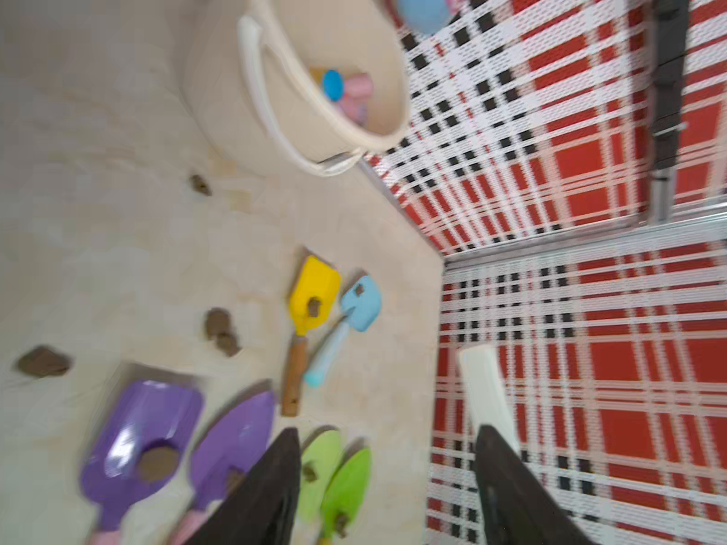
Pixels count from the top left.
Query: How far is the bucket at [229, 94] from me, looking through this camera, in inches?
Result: Maybe 11.5 inches.
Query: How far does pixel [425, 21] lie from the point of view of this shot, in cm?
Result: It's about 29.9 centimetres away.
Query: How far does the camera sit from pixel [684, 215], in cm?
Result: I'd say 53.4 centimetres.
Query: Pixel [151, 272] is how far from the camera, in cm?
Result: Maybe 30.8 centimetres.
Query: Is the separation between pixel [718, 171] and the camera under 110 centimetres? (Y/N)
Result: Y
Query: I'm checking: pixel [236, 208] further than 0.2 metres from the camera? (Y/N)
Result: Y
